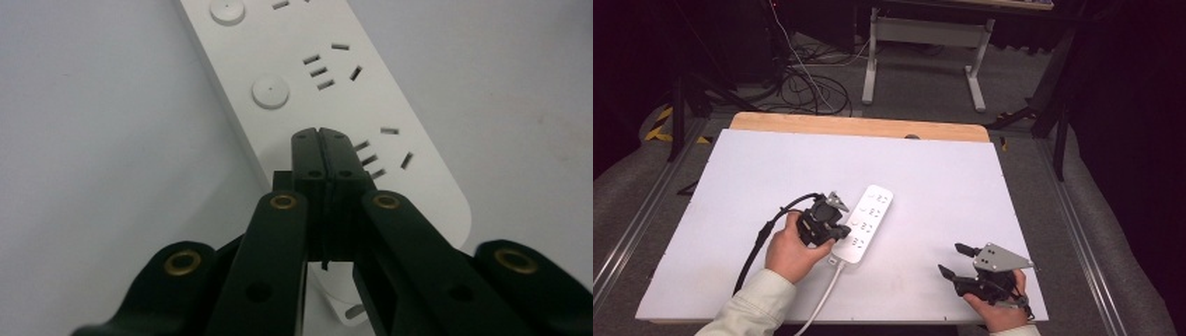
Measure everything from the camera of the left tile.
Does the round switch button at column 271, row 91 fit in 3 centimetres of space side to side? Reply YES or NO. YES
Estimate the distance from the camera to the round switch button at column 271, row 91. Write numbers in words. twelve centimetres
What is the distance between the white power strip at column 336, row 90 and the round switch button at column 271, row 91, measured point to point? Write numbers in words. three centimetres
